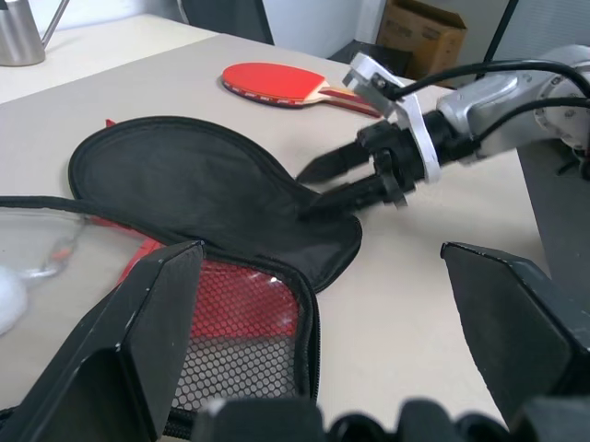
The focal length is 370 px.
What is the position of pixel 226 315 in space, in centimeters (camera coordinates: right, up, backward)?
(-4.2, -5.7, -21.9)

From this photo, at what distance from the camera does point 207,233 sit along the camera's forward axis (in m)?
0.275

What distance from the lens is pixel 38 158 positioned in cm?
34.0

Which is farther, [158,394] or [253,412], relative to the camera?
[158,394]

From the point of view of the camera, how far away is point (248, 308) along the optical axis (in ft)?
0.736

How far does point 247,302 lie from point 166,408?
6.07 inches

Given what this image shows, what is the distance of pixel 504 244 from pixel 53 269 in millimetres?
367

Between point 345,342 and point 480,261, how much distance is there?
160 mm

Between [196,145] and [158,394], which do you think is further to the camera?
[196,145]

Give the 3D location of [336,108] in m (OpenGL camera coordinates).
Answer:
(0.061, 0.170, -0.536)

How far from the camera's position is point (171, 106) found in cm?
46.9

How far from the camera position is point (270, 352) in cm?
20.6

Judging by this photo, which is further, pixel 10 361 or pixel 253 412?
pixel 10 361

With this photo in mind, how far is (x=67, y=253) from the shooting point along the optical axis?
0.837 ft

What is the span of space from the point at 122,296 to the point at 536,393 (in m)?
0.079

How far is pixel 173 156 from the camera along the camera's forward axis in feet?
1.175

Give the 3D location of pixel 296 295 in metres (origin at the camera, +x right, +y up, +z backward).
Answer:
(0.000, -0.046, -0.226)

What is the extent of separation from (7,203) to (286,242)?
0.219m

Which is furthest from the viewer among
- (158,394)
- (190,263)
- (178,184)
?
(178,184)

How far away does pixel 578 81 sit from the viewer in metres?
0.236

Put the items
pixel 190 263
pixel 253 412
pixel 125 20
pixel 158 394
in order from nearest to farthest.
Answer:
pixel 253 412 < pixel 158 394 < pixel 190 263 < pixel 125 20

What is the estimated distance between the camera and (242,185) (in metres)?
0.336

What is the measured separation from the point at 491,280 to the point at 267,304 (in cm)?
16.1
